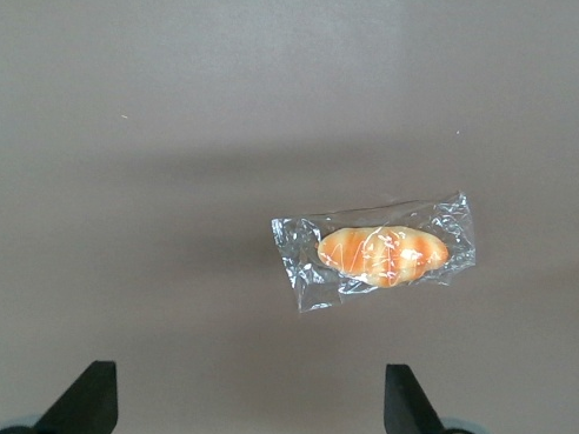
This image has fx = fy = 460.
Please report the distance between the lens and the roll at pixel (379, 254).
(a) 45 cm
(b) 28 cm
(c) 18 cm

a

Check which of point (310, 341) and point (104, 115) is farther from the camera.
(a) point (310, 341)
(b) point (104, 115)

a

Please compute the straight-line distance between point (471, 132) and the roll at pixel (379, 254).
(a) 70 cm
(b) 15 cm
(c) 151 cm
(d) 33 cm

b

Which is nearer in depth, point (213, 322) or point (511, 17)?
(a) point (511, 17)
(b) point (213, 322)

a

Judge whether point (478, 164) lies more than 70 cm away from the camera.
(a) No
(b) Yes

a

